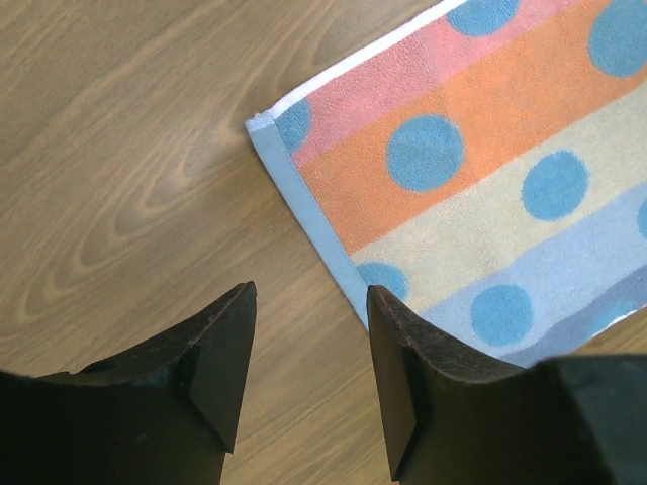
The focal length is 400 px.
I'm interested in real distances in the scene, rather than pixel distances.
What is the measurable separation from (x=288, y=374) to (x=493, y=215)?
170 millimetres

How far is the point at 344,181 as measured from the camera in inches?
9.15

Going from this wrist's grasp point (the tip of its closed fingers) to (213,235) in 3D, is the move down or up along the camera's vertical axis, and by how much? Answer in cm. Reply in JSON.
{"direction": "up", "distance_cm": 2.3}

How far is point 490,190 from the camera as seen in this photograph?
0.248 m

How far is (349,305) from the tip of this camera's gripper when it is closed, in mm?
111

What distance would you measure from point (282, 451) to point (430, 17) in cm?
29.3

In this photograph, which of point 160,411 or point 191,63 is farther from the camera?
point 191,63

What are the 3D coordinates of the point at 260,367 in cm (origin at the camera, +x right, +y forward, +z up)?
(-4.3, 25.9, -7.8)

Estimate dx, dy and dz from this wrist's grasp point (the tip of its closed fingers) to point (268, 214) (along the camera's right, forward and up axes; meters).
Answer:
(-0.028, 0.082, 0.036)

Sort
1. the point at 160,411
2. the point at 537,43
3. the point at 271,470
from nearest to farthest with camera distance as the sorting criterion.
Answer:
the point at 160,411 < the point at 537,43 < the point at 271,470

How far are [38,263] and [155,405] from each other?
0.666 ft

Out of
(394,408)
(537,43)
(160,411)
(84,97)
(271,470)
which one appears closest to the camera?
(160,411)

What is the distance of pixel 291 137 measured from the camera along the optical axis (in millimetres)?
220

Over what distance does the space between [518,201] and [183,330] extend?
0.228 metres

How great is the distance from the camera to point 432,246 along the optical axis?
25.3 centimetres

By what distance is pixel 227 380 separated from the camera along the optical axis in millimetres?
109

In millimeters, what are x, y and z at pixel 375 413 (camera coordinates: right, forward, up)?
(36, 286, -120)

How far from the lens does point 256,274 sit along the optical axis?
241 millimetres

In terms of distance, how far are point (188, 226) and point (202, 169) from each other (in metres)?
0.034

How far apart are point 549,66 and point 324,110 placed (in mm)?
137

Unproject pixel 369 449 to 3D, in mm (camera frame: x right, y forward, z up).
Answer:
(32, 294, -151)

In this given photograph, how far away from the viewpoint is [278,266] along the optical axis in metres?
0.241

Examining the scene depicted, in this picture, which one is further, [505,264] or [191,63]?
[505,264]

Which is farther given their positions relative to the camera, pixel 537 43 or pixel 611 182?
pixel 611 182

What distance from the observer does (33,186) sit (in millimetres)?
207

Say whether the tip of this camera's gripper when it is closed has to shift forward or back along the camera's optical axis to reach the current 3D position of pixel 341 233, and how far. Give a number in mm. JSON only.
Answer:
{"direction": "forward", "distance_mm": 92}

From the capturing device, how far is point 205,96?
8.18 inches
